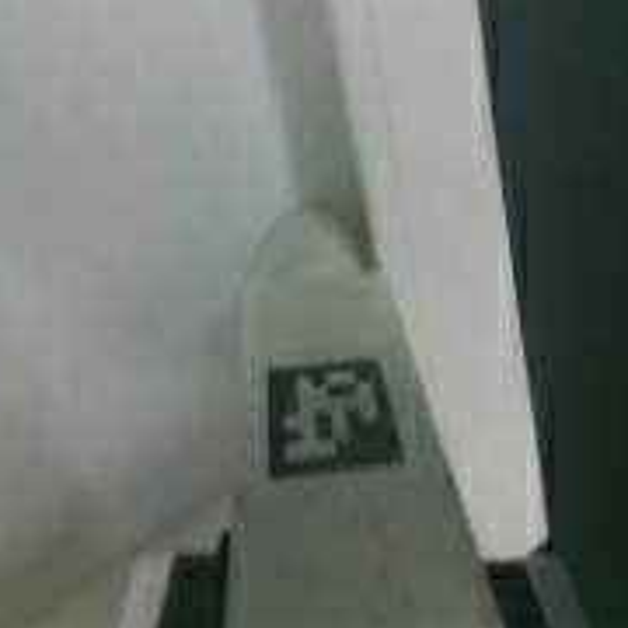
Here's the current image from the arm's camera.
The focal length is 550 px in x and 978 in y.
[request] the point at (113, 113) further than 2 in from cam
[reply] Yep
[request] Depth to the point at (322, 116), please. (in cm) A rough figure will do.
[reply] I'd estimate 14 cm.
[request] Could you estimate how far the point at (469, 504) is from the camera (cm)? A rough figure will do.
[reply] 14 cm.
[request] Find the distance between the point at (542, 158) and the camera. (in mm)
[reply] Close to 147 mm.
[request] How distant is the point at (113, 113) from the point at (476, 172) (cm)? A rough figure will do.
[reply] About 8 cm, straight-line.
